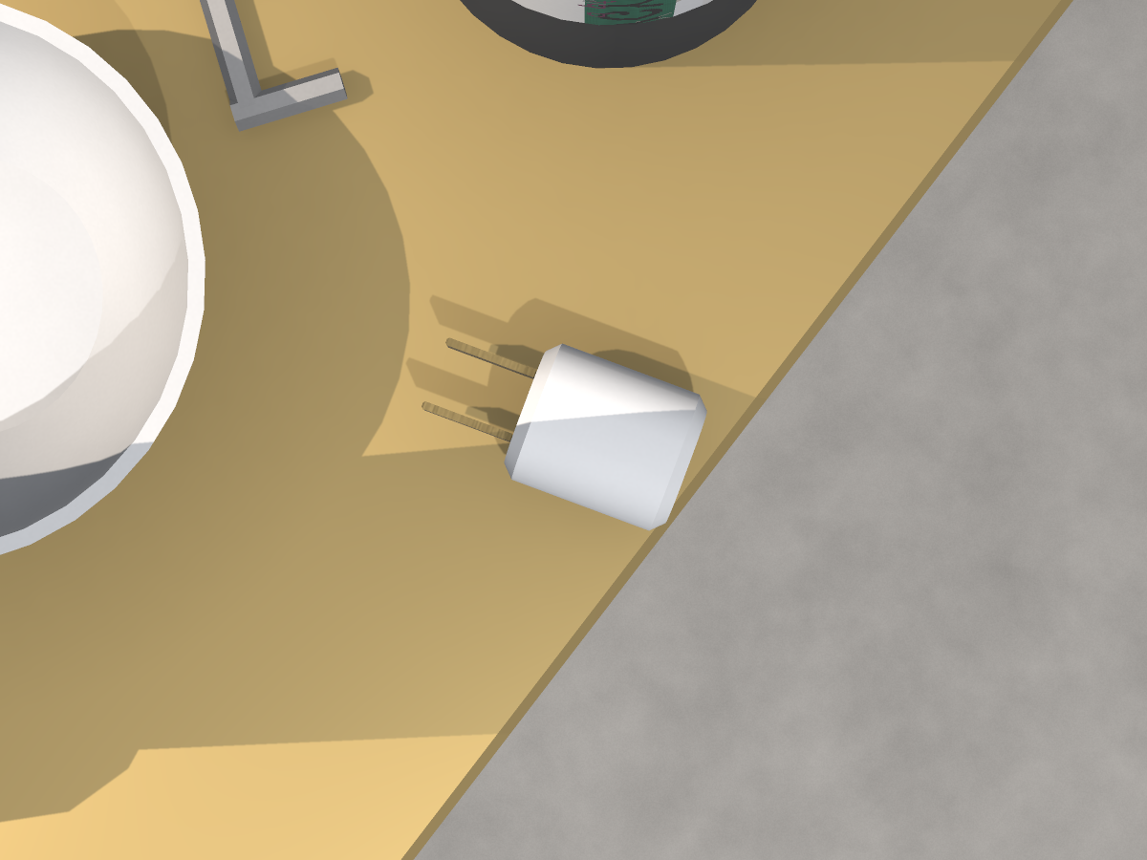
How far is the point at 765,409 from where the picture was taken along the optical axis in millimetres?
1242

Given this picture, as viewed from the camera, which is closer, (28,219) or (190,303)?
(190,303)

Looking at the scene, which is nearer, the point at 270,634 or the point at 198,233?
the point at 198,233

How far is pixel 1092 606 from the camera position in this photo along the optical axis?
48.75 inches

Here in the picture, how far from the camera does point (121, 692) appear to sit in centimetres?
45.3

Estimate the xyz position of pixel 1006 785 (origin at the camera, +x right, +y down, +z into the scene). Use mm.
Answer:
(225, 185, 1234)

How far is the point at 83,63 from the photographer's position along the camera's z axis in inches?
16.62

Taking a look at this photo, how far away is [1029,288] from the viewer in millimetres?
1245

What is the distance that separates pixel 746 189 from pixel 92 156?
0.408 feet

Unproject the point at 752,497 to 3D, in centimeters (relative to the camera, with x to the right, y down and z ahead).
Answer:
(9.4, 3.5, 124.0)

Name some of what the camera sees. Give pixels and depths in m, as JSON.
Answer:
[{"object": "plug", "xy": [596, 434], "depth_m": 0.434}]

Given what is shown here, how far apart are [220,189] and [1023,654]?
2.796 feet

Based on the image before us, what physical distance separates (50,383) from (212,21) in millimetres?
76

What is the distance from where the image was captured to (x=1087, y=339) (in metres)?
1.244

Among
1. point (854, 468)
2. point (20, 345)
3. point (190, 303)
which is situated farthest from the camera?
point (854, 468)

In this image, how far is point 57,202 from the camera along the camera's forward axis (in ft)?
1.486

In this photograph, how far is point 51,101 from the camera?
1.449ft

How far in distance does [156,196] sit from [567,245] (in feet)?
0.258
